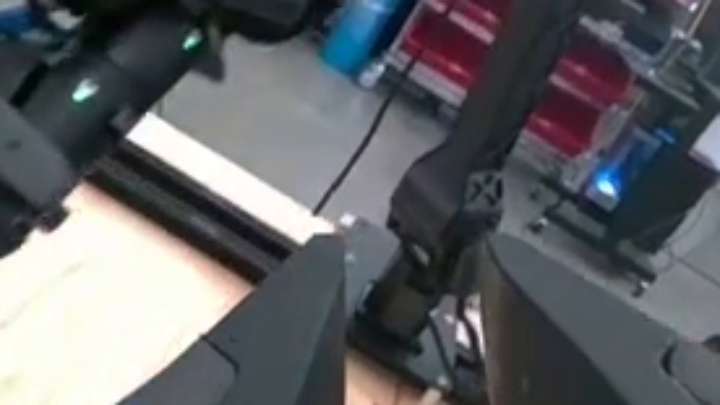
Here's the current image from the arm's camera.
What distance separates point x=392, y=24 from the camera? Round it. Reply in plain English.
Looking through the camera, point x=392, y=24 is about 445 centimetres away.
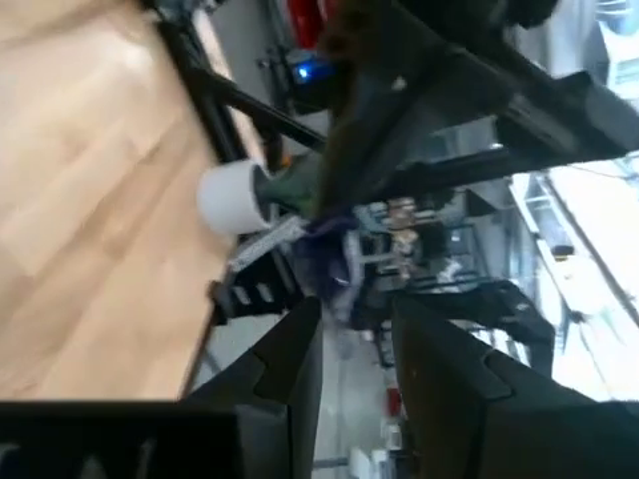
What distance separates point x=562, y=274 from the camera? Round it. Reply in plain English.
Looking through the camera, point x=562, y=274 is about 418 centimetres away.
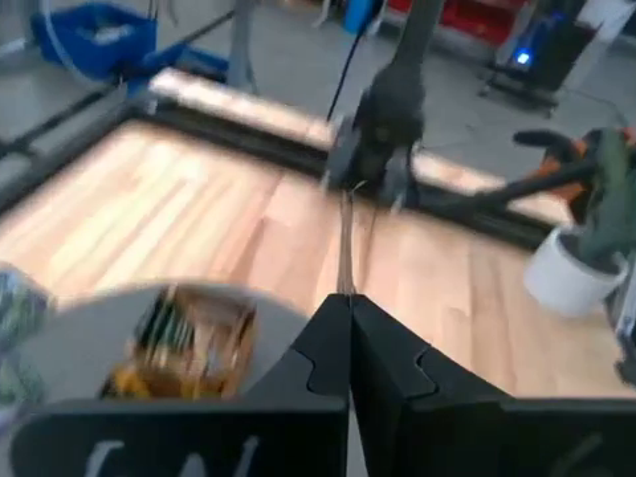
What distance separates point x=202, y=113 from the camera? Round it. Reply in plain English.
Looking through the camera, point x=202, y=113 is about 67 centimetres away.
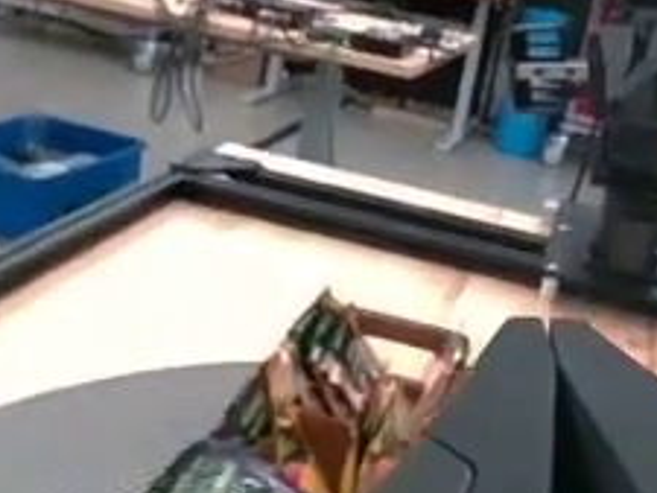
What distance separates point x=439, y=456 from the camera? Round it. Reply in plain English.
Looking through the camera, point x=439, y=456 is about 7 centimetres away.
